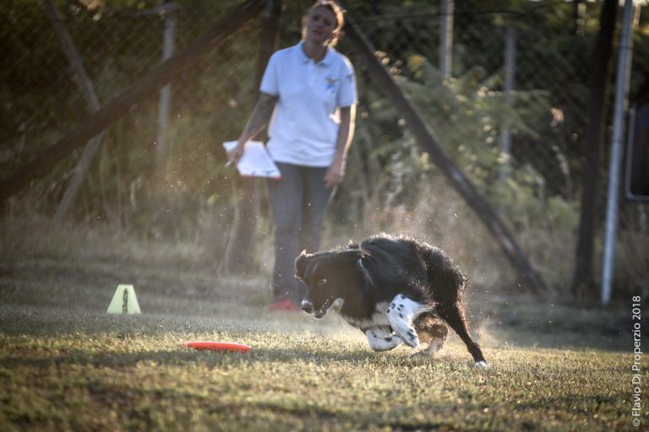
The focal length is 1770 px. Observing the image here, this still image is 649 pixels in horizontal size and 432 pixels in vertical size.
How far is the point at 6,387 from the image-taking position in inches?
281

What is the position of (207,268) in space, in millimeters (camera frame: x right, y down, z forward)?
(-1219, 550, 18422)

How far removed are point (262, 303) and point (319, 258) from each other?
510 cm

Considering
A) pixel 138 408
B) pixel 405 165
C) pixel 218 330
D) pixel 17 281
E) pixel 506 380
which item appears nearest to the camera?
pixel 138 408

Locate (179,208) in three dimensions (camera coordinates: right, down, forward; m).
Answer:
(-1.57, -0.08, 19.11)

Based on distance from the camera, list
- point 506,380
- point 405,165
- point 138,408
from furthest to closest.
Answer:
point 405,165
point 506,380
point 138,408

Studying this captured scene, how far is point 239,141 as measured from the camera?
14844 millimetres

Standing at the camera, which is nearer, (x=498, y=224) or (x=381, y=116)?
(x=498, y=224)

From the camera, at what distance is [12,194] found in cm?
1440

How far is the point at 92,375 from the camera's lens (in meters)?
7.62

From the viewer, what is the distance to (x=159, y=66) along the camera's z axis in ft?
48.9

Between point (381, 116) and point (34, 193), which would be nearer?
point (34, 193)

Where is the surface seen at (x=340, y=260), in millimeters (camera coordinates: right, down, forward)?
(96, 273, 10875)

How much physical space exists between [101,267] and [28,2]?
9.34 ft

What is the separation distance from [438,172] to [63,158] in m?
8.54

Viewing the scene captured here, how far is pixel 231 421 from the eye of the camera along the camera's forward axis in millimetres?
6836

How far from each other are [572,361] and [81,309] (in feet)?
11.8

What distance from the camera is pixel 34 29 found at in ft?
50.7

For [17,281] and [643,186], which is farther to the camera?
[643,186]

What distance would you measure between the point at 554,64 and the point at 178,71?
11987mm

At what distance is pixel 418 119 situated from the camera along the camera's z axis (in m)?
18.1

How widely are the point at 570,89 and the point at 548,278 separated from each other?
5144mm

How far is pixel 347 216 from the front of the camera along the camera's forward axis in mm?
22031
